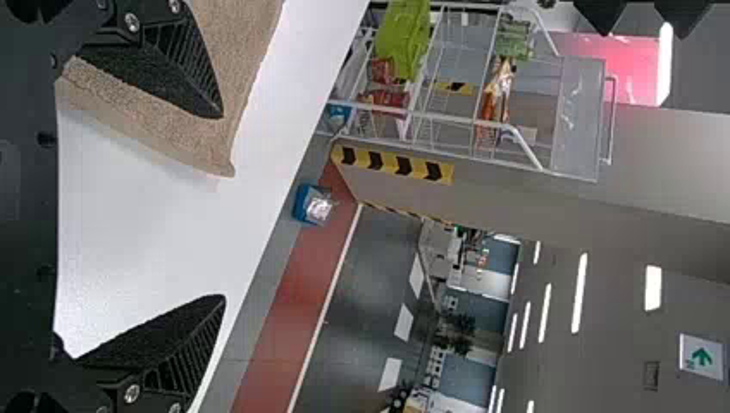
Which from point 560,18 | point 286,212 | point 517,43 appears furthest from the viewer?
point 560,18

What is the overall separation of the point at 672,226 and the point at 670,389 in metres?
1.837

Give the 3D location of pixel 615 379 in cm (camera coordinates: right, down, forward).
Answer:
(261.3, 186.5, 395.0)

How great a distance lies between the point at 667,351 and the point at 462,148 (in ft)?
8.663

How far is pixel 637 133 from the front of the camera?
2113mm

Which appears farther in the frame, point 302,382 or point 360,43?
point 302,382

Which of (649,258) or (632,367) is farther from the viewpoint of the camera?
(632,367)

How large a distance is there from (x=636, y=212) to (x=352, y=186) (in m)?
1.805

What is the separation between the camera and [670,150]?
2.035 metres

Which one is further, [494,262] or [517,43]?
[494,262]

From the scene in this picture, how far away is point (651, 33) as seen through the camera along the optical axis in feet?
15.090

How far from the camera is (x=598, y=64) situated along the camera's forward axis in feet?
6.035

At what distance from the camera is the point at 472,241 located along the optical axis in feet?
32.739

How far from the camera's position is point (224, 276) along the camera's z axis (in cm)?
38.9

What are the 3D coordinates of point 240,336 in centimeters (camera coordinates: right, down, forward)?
(-67.5, 68.1, 192.4)

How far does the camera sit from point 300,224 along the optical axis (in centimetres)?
229.6

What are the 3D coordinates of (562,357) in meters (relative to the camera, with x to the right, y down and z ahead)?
(3.104, 2.470, 6.012)

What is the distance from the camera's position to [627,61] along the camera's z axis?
7.813 feet

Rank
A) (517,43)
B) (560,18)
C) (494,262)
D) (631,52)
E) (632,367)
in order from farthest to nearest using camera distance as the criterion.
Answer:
(494,262) > (560,18) > (632,367) > (631,52) > (517,43)

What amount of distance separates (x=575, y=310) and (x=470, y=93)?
194.03 inches

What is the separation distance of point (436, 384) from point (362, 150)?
995.2 centimetres

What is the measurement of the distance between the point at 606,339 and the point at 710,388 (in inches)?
78.45

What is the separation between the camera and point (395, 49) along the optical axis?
1.744 meters
